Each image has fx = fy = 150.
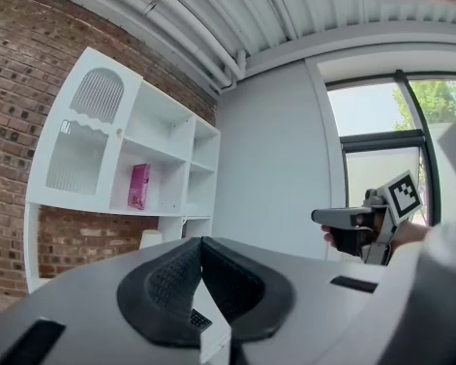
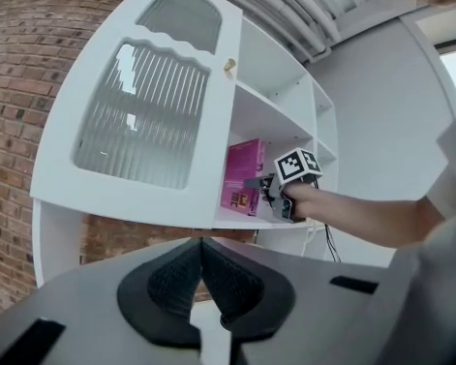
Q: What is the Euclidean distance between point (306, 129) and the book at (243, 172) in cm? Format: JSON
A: {"estimate_cm": 27.2}
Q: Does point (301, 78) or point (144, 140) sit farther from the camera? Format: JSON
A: {"estimate": "point (301, 78)"}
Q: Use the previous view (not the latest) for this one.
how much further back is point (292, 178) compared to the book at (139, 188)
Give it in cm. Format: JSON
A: {"estimate_cm": 42.8}
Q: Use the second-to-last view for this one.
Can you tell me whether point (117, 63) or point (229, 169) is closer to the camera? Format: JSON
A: {"estimate": "point (117, 63)"}
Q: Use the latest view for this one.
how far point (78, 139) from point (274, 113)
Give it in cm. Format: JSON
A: {"estimate_cm": 45.9}
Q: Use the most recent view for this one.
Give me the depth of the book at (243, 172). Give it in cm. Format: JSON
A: {"estimate_cm": 48.7}
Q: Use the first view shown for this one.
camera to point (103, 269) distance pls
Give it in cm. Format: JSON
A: {"estimate_cm": 5.4}
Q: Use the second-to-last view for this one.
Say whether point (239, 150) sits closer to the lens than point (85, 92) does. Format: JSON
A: {"estimate": false}
